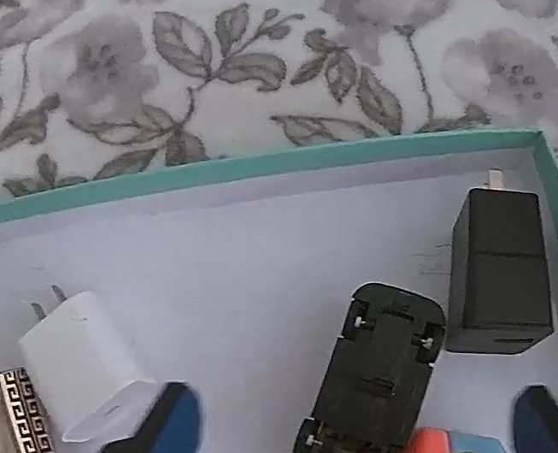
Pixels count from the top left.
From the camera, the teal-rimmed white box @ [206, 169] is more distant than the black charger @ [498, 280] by 0.044 m.
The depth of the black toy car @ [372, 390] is 0.165 m.
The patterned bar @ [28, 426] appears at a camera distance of 0.179 m.
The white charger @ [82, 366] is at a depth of 0.178 m.
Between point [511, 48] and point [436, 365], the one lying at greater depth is point [511, 48].
